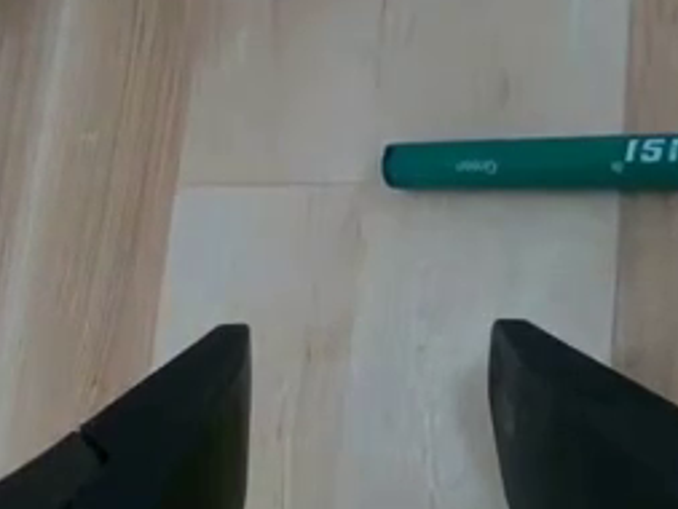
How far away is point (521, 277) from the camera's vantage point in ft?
0.46

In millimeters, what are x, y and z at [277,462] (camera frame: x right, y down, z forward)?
(-11, 37, 156)

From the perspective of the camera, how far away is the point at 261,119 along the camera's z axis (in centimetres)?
17.0

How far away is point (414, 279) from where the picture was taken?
5.85 inches

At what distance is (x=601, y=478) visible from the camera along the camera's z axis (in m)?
0.08

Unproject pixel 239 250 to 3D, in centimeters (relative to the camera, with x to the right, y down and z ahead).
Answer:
(-1.9, -0.1, 16.7)

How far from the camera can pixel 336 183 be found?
0.16m

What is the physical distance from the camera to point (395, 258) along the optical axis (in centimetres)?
15.1

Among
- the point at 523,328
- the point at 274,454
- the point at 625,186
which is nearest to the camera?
the point at 523,328

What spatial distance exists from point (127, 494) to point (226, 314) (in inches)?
4.05

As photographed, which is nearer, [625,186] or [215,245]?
[625,186]

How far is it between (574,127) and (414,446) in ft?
0.19

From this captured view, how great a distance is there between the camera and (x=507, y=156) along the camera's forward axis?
13.7 centimetres

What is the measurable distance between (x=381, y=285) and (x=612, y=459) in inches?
3.09

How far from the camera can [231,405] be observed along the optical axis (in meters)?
0.09

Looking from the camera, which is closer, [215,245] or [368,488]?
[368,488]

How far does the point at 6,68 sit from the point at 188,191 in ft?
0.23

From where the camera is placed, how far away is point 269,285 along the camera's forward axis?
0.16 metres

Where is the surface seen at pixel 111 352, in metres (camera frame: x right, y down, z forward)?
(-0.048, 0.020, 0.179)

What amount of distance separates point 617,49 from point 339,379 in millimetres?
71

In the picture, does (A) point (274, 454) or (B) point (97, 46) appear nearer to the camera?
(A) point (274, 454)

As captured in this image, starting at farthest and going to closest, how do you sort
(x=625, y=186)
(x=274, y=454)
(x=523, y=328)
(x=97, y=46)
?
(x=97, y=46) > (x=274, y=454) > (x=625, y=186) > (x=523, y=328)
